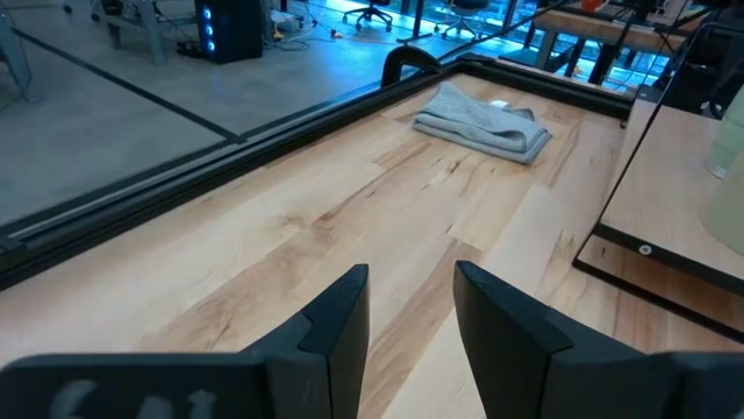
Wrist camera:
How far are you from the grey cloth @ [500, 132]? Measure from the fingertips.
15.7 inches in a straight line.

